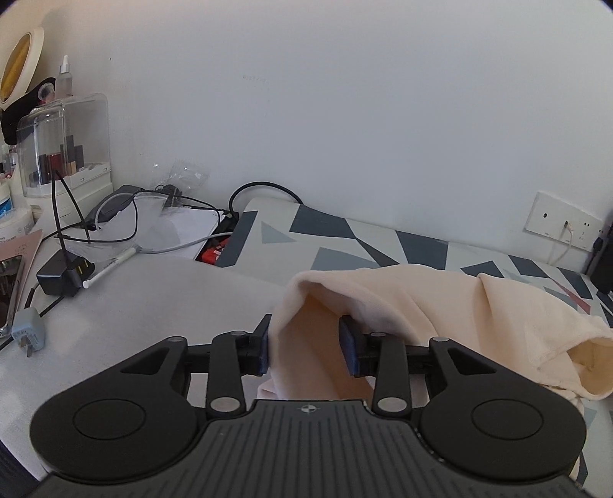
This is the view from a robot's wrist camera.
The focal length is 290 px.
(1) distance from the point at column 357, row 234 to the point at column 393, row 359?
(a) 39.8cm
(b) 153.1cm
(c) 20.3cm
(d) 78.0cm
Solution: a
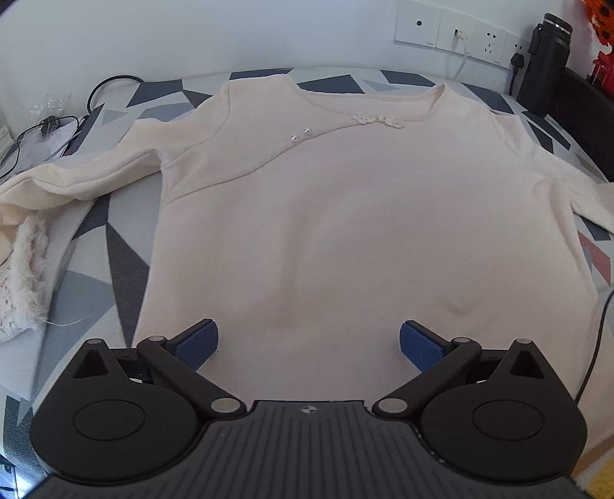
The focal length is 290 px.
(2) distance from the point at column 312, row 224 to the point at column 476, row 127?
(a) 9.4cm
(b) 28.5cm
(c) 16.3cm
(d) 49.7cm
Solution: b
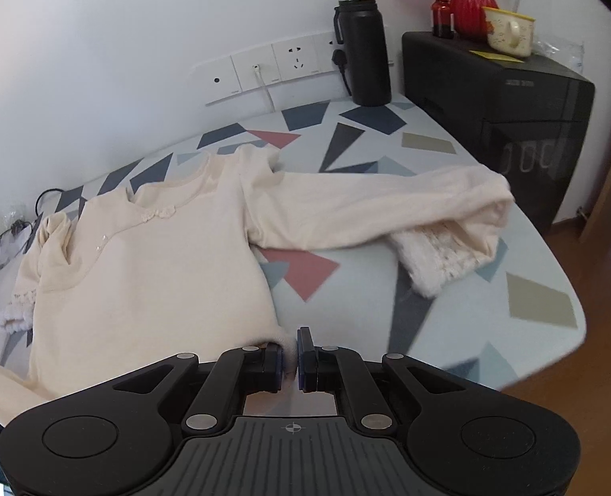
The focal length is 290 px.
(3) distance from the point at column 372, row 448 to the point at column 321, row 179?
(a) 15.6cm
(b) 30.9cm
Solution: b
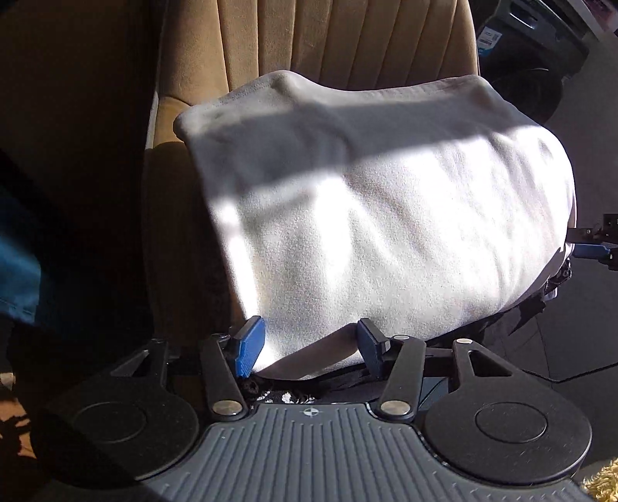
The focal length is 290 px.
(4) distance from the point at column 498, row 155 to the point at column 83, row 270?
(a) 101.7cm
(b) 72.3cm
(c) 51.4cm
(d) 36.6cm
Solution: b
